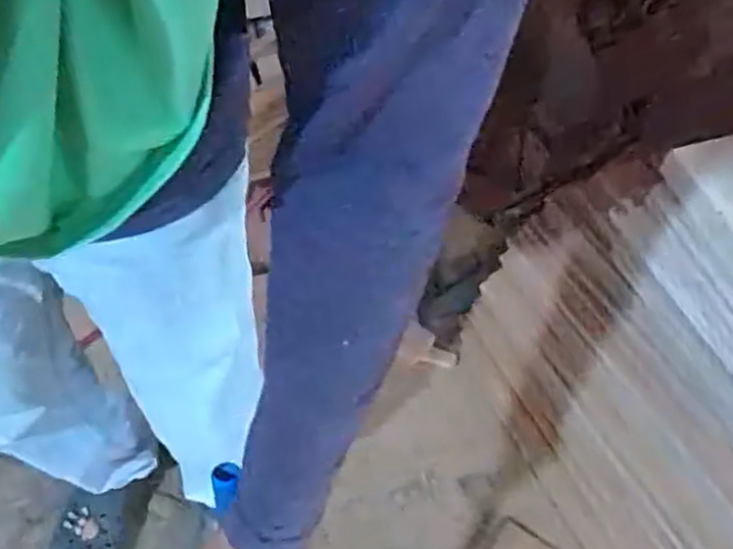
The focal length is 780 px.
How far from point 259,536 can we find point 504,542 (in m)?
0.912

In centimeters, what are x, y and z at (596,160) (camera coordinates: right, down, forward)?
(31.6, -15.8, 118.4)

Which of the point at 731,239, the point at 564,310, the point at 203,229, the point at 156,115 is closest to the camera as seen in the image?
the point at 156,115

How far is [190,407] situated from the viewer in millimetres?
684

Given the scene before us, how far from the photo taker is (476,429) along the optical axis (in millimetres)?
1363

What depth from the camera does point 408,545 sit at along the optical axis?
50.02 inches

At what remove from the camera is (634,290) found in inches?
43.06

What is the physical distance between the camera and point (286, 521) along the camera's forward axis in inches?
16.97

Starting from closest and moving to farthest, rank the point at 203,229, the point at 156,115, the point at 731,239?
1. the point at 156,115
2. the point at 203,229
3. the point at 731,239

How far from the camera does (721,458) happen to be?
106.6 cm

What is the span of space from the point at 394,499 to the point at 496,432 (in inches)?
8.15

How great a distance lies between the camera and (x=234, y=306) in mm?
622

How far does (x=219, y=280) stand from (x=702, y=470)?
0.784 m

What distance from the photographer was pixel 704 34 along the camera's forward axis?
1725 mm

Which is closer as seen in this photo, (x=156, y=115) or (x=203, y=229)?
(x=156, y=115)

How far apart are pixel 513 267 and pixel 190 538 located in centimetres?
67.0

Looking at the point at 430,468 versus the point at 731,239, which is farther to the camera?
the point at 430,468

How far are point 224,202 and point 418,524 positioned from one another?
0.894 metres

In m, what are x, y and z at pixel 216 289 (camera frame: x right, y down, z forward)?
(-0.119, 0.013, 0.593)

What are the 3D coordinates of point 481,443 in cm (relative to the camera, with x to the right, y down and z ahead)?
(18.6, 29.1, 135.2)

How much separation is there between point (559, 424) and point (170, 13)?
1.173m

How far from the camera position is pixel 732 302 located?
896 mm
